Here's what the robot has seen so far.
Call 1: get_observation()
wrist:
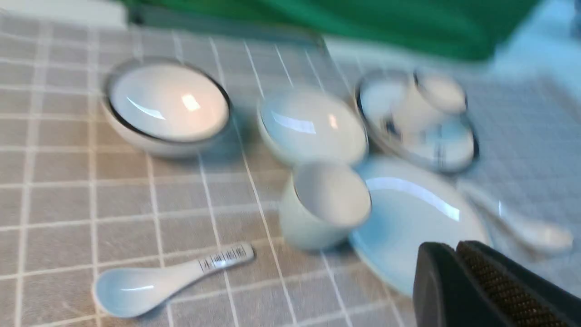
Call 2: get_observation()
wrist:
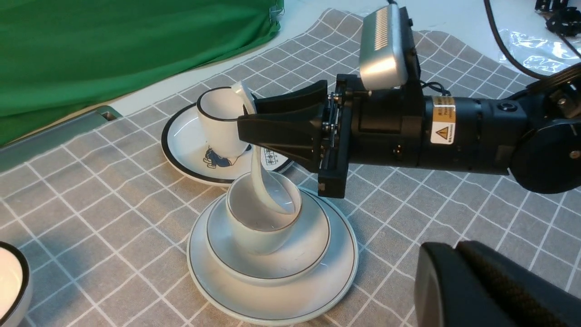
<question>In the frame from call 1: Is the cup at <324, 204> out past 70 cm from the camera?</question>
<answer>no</answer>
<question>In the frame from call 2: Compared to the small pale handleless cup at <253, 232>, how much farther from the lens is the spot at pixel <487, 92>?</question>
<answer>36.7 cm</answer>
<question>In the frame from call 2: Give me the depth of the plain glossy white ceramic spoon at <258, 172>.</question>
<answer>38.4 cm</answer>
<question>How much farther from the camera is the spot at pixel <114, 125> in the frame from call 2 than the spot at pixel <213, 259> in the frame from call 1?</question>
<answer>25.7 cm</answer>
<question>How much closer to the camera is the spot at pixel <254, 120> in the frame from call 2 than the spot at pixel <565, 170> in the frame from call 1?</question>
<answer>32.1 cm</answer>
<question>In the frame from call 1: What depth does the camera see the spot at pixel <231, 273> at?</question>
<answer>34.4 cm</answer>
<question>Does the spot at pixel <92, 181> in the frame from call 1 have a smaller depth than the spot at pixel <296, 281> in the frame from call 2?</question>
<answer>yes</answer>
